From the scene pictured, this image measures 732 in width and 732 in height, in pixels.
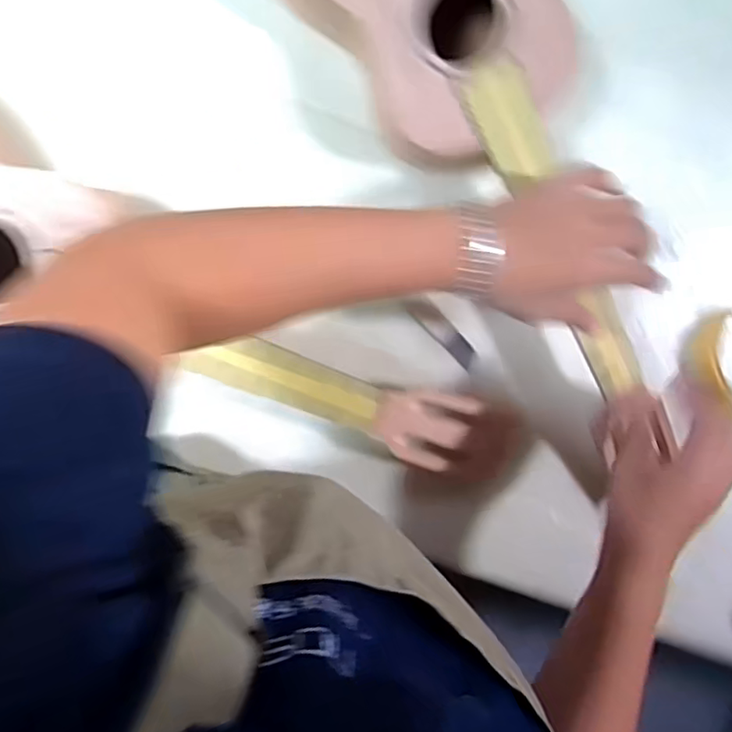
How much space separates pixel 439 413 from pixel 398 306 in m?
0.098

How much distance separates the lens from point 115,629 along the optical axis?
156 mm

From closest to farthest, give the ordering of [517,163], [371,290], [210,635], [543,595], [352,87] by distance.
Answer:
1. [210,635]
2. [371,290]
3. [517,163]
4. [352,87]
5. [543,595]

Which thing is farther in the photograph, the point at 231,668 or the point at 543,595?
the point at 543,595

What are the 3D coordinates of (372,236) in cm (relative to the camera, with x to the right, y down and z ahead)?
(0.4, -7.2, 33.1)

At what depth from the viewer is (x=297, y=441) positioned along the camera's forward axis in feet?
1.682

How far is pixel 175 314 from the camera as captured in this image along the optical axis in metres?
0.277

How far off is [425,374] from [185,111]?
296mm

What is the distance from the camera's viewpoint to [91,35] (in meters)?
0.484

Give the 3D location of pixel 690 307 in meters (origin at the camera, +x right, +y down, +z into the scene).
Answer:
(0.276, -0.050, 0.499)

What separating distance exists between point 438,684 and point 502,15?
0.416 metres

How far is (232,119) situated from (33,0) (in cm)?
17.2

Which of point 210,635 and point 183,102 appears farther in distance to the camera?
point 183,102

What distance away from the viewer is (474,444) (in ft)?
1.587

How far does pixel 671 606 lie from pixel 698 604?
2.3 cm

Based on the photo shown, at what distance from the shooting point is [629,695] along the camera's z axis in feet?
1.265

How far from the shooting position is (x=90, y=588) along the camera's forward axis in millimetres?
164

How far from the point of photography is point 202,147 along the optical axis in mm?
509

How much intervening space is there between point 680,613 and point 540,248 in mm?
392

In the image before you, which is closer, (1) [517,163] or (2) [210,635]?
(2) [210,635]

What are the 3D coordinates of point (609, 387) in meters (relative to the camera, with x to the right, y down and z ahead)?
(0.188, 0.016, 0.456)

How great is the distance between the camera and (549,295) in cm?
39.3

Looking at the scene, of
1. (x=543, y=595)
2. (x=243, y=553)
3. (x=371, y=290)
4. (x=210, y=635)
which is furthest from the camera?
(x=543, y=595)
